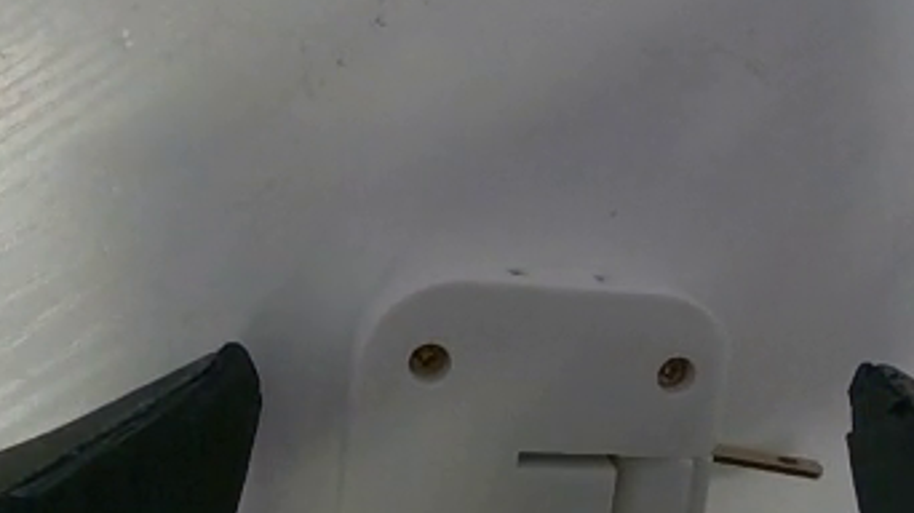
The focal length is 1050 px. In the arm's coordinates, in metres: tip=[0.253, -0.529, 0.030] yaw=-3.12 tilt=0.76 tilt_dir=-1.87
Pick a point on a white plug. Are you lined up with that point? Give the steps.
White plug: pixel (530, 450)
Going straight down, the gripper lands at: (547, 382)
Gap right in the picture ≈ -0.003 m
Gap up in the picture ≈ -0.009 m
Picture right, in the arm's axes = (cos(yaw), sin(yaw)) = (cos(-3.12), sin(-3.12)) = (-1.000, -0.022)
Picture up, in the arm's axes = (-sin(yaw), cos(yaw)) = (0.022, -1.000)
Move = gap right * picture right + gap up * picture up = -0.003 * (-1.000, -0.022) + (-0.009) * (0.022, -1.000) = (0.003, 0.009) m
New position = tip + move = (0.253, -0.529) + (0.003, 0.009) = (0.256, -0.520) m
Length of the move = sqrt(0.003^2 + 0.009^2) = 0.009 m
Lined up (within 0.02 m)? 0.009 < 0.02, so yes
